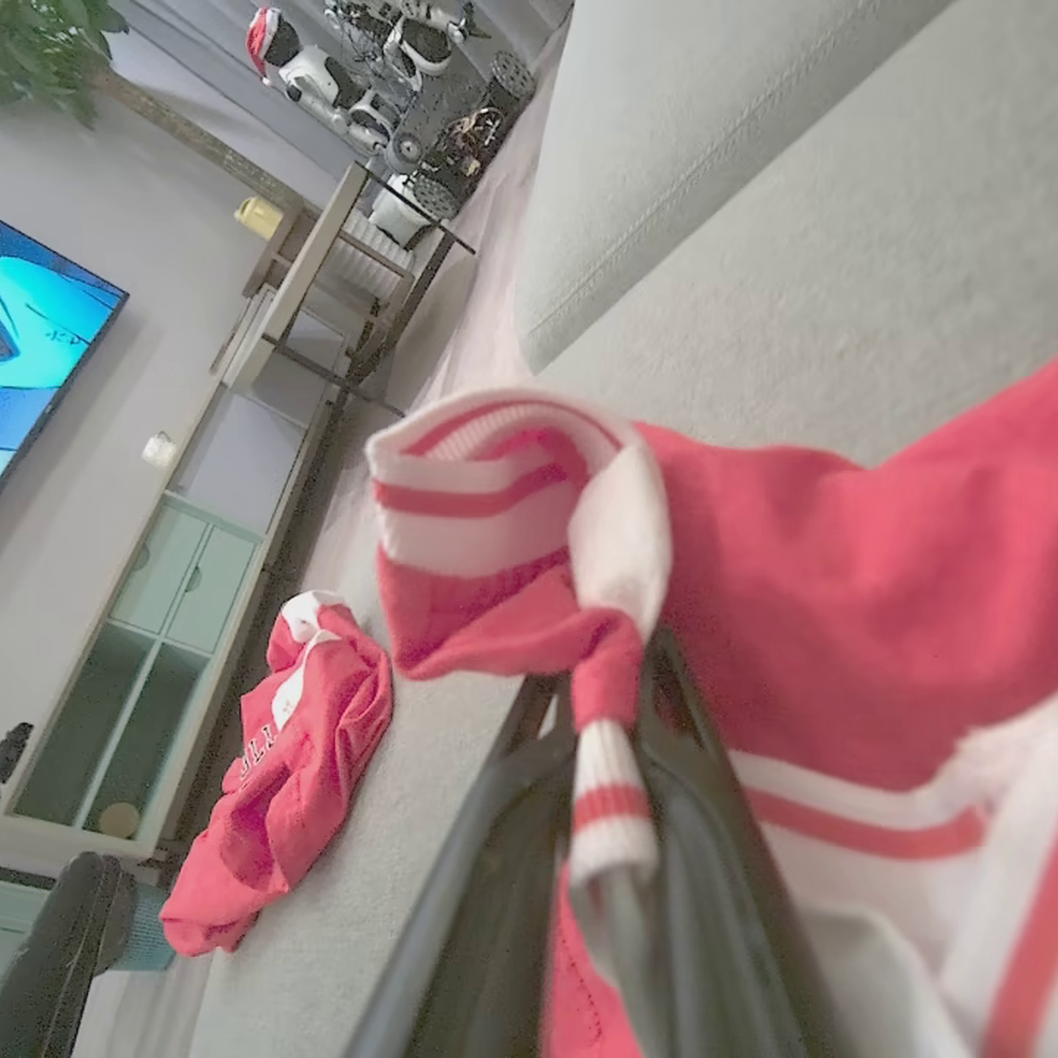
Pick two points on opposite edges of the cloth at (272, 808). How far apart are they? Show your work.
Actual size ≈ 21.9 cm
Endpoints: (212, 948), (355, 620)
Size in pixels = √((355 - 212)² + (948 - 620)²) = 358 px
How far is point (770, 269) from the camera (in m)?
0.28
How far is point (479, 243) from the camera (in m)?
2.49
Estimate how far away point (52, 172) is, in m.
2.66
